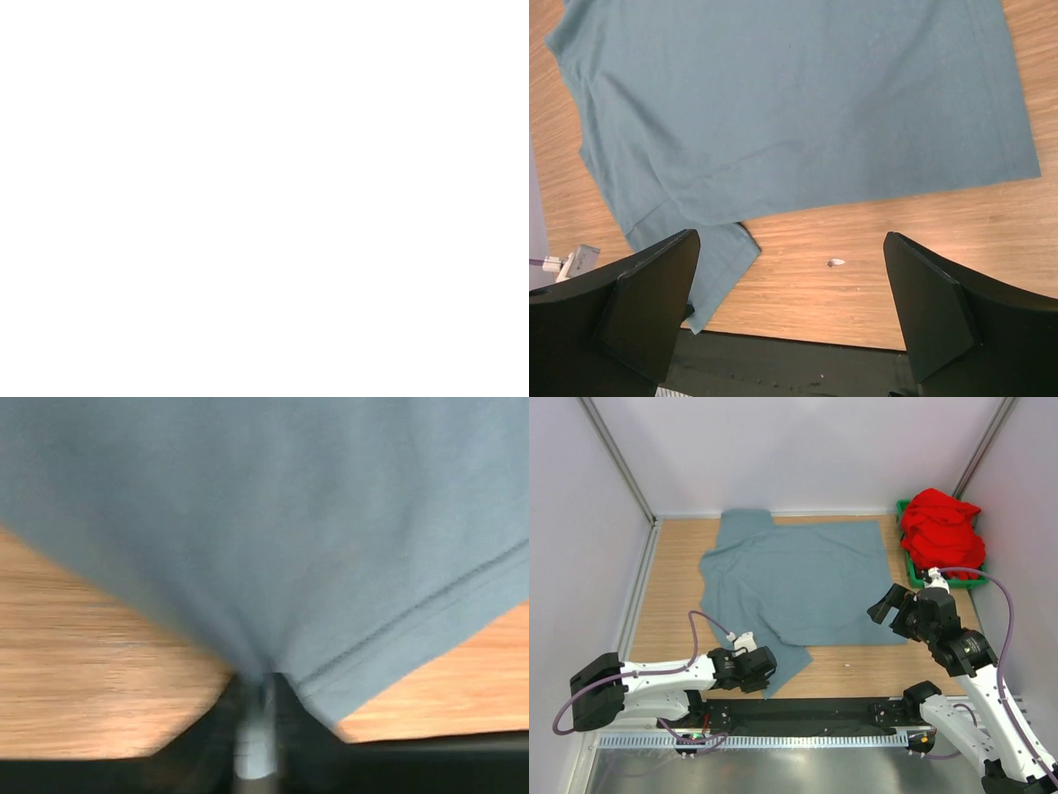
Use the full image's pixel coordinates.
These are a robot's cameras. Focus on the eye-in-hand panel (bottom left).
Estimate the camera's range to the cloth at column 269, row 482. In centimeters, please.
It's 12.5 centimetres away.
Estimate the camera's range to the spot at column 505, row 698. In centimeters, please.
It's 19.2 centimetres away.
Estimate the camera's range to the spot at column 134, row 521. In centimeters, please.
It's 12.0 centimetres away.
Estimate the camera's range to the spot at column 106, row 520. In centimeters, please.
It's 11.8 centimetres away.
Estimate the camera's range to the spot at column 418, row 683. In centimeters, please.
It's 17.4 centimetres away.
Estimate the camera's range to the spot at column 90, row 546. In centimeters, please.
It's 12.0 centimetres away.
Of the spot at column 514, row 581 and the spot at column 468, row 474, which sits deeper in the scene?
Looks like the spot at column 514, row 581.
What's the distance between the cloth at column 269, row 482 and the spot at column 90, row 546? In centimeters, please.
It's about 4.7 centimetres.
